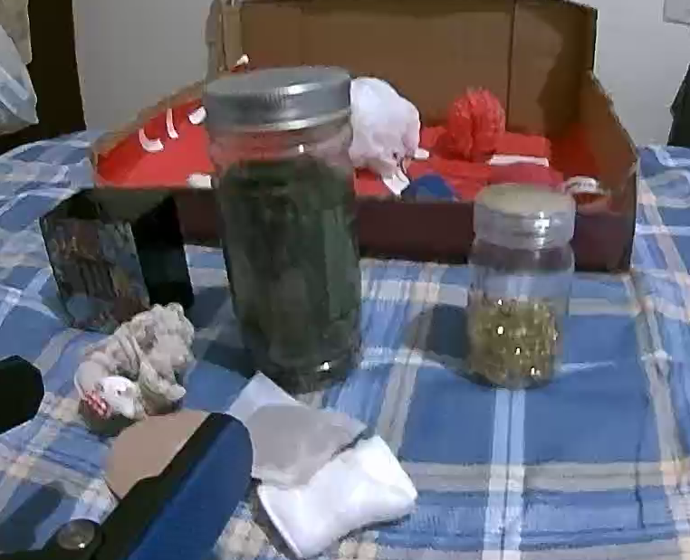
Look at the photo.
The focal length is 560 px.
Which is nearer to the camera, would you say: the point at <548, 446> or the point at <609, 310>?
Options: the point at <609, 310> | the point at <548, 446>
the point at <548, 446>

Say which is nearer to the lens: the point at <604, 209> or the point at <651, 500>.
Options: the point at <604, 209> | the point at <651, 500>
the point at <651, 500>

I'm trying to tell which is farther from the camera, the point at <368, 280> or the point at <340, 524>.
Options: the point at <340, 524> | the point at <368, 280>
the point at <368, 280>

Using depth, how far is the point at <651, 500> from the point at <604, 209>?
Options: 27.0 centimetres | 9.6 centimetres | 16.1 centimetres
16.1 centimetres

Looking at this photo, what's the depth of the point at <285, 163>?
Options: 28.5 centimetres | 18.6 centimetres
18.6 centimetres

